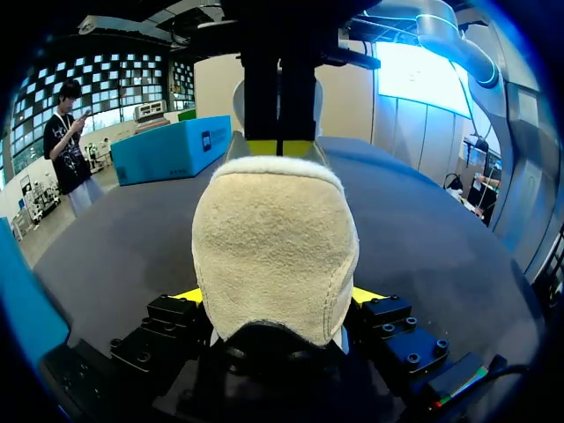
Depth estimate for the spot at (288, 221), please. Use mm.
approx. 53mm
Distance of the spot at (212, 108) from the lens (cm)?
approx. 219.4cm
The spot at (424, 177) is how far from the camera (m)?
approx. 0.404m
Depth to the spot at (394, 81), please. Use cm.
approx. 126.0cm
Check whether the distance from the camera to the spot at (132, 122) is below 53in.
no
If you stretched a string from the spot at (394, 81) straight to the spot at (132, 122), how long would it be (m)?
approx. 4.647m
